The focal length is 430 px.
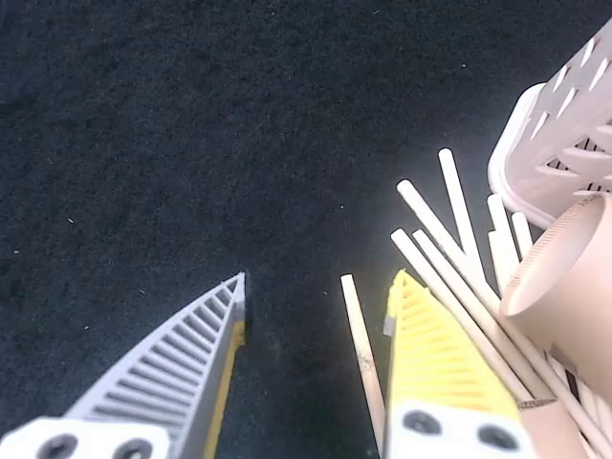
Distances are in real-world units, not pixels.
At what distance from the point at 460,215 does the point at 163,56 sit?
0.16 m

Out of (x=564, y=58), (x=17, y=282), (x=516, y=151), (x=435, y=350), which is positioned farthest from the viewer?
(x=564, y=58)

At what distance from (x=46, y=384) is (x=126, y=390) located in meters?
0.10

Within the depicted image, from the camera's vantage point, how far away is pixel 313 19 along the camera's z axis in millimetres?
226

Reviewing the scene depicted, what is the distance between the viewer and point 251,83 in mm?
209

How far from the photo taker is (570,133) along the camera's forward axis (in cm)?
15.8

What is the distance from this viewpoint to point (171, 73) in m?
0.21

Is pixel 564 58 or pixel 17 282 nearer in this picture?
pixel 17 282

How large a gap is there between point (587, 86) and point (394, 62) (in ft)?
0.31

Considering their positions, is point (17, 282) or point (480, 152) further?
point (480, 152)

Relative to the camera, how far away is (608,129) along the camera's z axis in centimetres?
14.1

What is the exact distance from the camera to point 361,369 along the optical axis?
16.9 cm

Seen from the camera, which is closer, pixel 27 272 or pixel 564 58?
pixel 27 272

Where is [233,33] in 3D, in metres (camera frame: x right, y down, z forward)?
(-0.030, -0.095, 0.218)

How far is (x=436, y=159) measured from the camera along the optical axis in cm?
20.4

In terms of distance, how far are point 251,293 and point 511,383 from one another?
0.11 m

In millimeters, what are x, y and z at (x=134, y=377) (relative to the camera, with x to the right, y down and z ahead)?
(-30, 29, 82)

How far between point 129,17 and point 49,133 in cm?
7.1

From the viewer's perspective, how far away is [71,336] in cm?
16.3

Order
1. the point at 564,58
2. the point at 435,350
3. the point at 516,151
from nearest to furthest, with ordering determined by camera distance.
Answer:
1. the point at 435,350
2. the point at 516,151
3. the point at 564,58

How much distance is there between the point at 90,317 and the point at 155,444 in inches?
4.62

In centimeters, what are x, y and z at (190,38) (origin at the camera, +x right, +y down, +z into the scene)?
(-5.1, -9.1, 21.4)

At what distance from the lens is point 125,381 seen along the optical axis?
82mm
